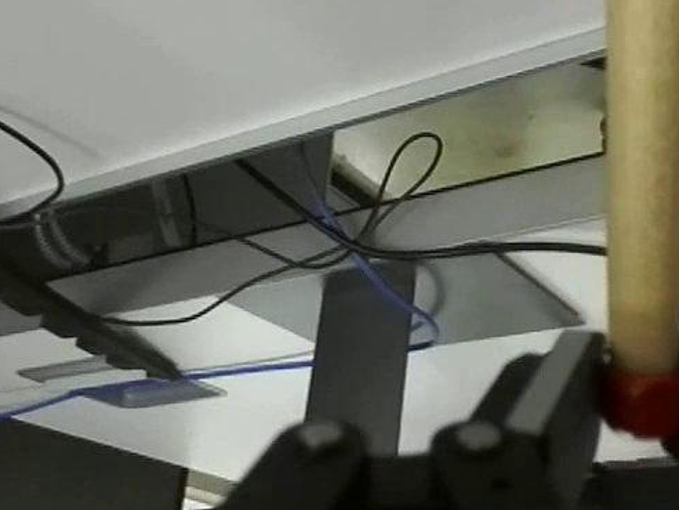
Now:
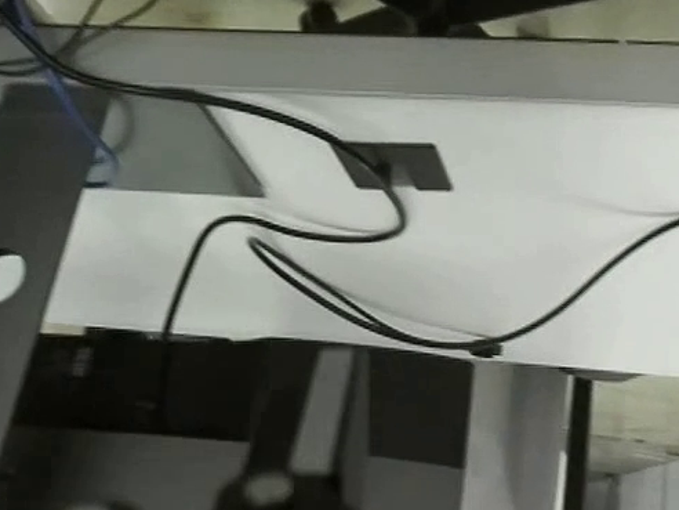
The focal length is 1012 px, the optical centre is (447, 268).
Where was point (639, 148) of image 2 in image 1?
out of view
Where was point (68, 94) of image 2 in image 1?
[375, 272]
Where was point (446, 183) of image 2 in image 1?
out of view
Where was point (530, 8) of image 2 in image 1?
out of view
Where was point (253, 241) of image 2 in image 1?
hidden
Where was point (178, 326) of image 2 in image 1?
hidden
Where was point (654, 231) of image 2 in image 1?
out of view
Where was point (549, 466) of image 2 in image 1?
out of view
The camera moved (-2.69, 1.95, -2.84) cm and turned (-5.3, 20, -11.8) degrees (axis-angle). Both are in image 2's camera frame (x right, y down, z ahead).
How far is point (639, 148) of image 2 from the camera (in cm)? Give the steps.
In image 1: out of view, so can't triangulate
Depth ≈ 64.7 cm
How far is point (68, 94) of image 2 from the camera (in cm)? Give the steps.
In image 1: (375, 272)
Lens distortion: small
Without the rotation = (375, 272) rotated by (5.3, -20, 11.8) degrees = (7, 119)
Shift in x = 7 - 68 = -61 px
Pixels from centre = 7 - 447 = -440 px
Depth = (focal length * move right - pixels from centre * move ahead) / shift = (1012 * (-2.69) - (-440) * (-2.84)) / (-61) = (-2722.28 - 1249.6) / (-61) = -3971.88 / (-61) = 65.1 cm
